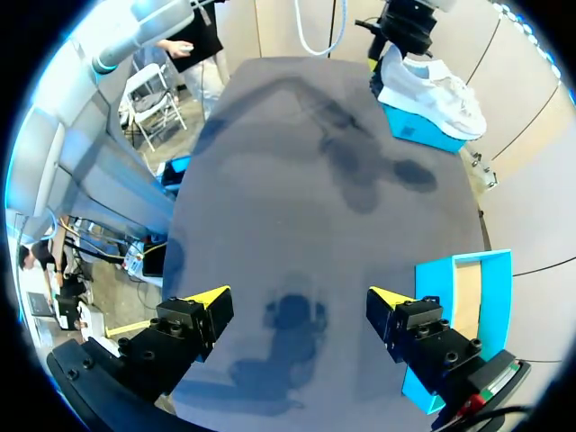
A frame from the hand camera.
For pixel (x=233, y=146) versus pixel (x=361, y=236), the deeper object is pixel (x=233, y=146).
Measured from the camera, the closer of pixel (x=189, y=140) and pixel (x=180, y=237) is pixel (x=180, y=237).
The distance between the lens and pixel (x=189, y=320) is 6cm.
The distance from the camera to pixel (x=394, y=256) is 41cm.
